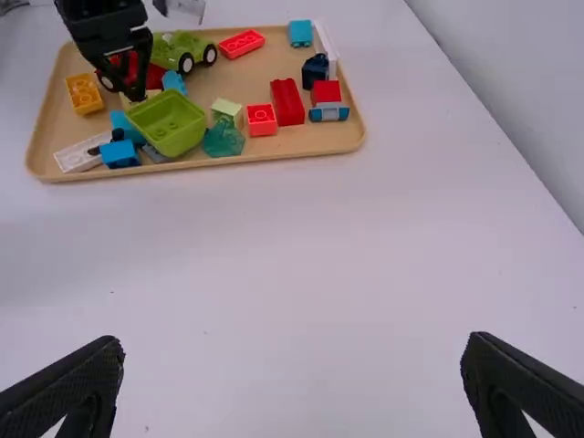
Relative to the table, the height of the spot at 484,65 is 1.9cm.
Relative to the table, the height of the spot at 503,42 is 5.7cm.
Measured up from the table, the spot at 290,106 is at 2.2cm.
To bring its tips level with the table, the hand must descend 20.5cm.
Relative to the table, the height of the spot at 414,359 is 0.0cm.
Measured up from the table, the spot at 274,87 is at 2.4cm.
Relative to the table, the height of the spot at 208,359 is 0.0cm.
